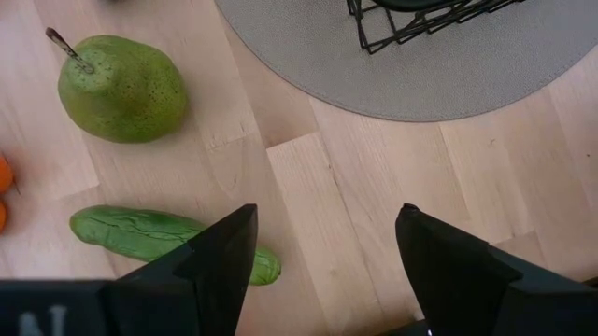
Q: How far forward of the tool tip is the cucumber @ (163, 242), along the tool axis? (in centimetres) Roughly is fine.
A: The remaining forward travel before the fingers are even with the cucumber @ (163, 242) is 8 centimetres.
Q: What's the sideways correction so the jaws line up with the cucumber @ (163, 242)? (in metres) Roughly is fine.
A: To line the gripper up with the cucumber @ (163, 242), it needs to move 0.10 metres left.
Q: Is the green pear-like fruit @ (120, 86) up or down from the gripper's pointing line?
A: For pointing at the green pear-like fruit @ (120, 86), the required vertical shift in the gripper's frame is up.
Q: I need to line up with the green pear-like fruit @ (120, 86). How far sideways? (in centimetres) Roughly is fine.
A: The side-to-side move that centers the gripper on the green pear-like fruit @ (120, 86) is 11 centimetres left.
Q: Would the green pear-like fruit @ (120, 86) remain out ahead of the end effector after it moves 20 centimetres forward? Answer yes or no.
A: No
